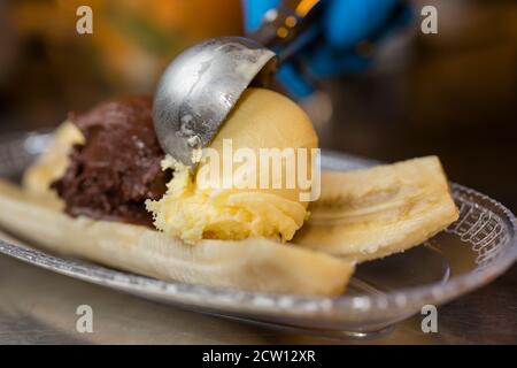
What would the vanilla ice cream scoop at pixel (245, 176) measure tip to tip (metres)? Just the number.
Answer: 0.063
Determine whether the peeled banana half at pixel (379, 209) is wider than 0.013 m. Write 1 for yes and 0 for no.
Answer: 1
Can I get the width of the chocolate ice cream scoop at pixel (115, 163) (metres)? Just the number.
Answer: 0.050
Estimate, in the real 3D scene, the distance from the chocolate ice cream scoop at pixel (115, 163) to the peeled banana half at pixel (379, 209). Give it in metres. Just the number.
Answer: 0.107
